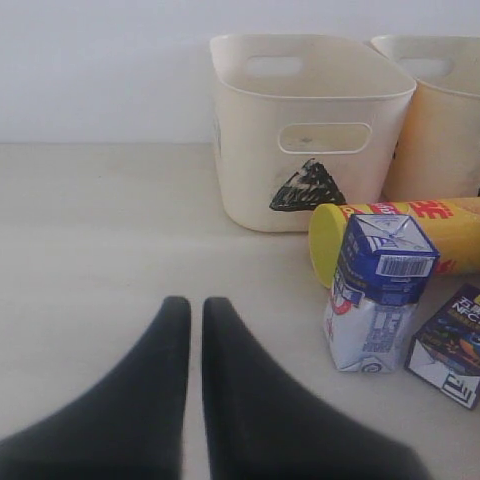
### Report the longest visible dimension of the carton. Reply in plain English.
The longest side of the carton is approximately 11.4 cm.

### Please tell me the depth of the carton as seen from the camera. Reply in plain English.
The distance from the camera to the carton is 30.9 cm.

